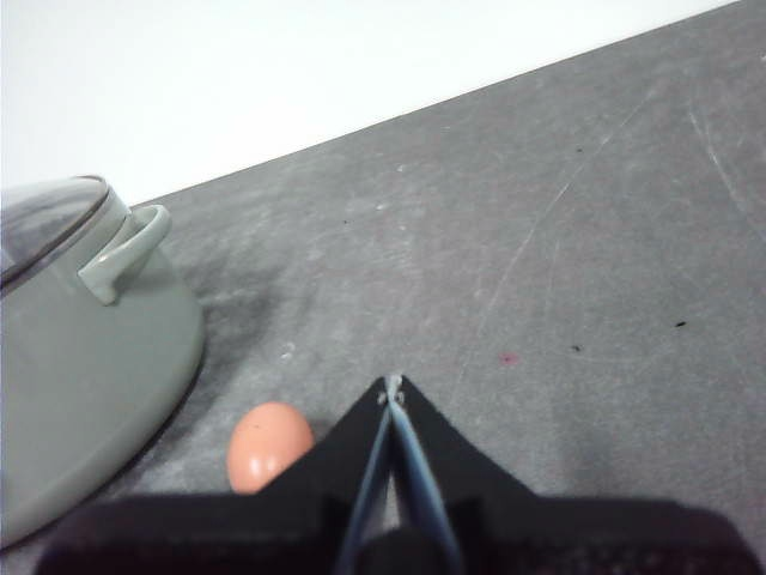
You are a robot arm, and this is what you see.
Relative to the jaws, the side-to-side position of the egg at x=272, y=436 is 58mm to the left.
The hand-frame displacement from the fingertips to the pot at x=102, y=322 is 160mm to the left, 55mm down and 158mm forward.
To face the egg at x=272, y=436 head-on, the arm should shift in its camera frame down.
